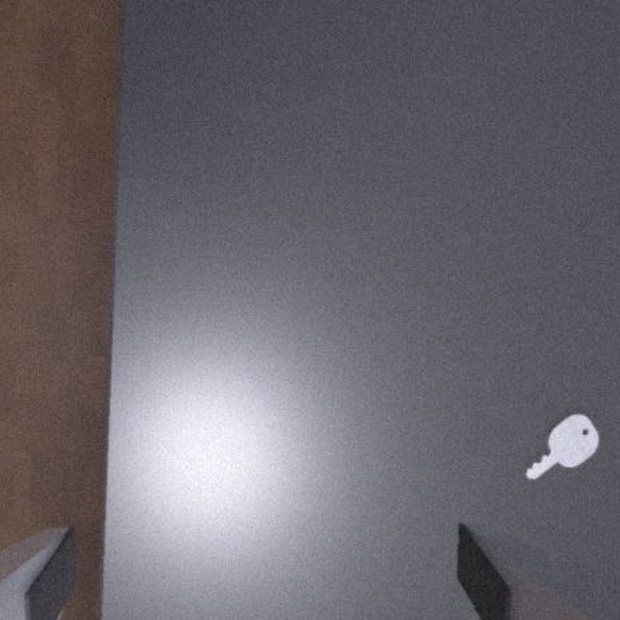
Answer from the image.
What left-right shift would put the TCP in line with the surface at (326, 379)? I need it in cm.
Right by 3.1 cm.
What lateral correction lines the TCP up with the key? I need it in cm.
Right by 16.7 cm.
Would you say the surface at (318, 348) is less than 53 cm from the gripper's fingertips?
Yes.
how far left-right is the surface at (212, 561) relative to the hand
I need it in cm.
Left by 2.8 cm.
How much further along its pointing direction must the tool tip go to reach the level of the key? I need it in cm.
23.1 cm.
